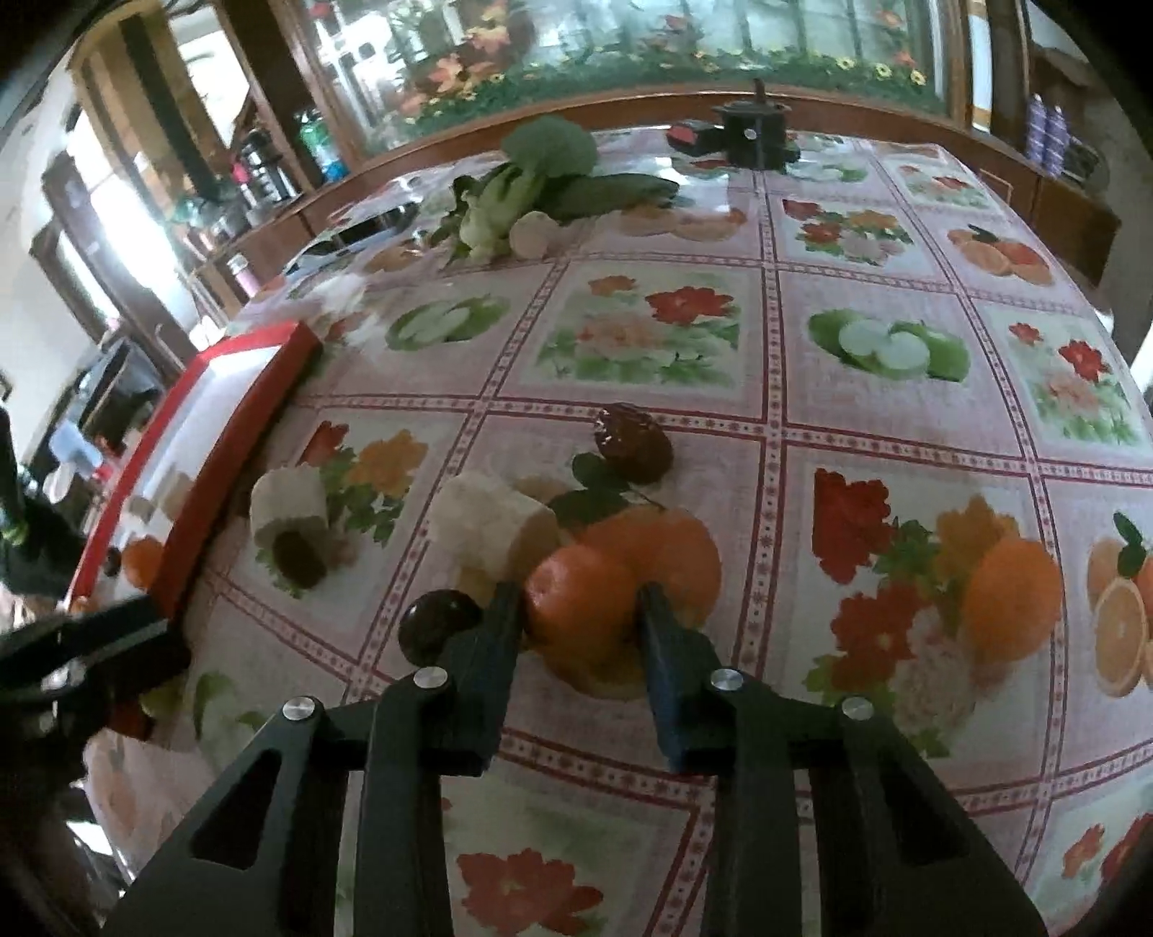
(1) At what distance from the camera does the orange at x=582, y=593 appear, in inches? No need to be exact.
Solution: 4
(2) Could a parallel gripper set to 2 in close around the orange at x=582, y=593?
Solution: yes
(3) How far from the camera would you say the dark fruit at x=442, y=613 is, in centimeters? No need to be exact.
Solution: 12
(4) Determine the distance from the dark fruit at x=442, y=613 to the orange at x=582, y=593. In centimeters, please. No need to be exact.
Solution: 4
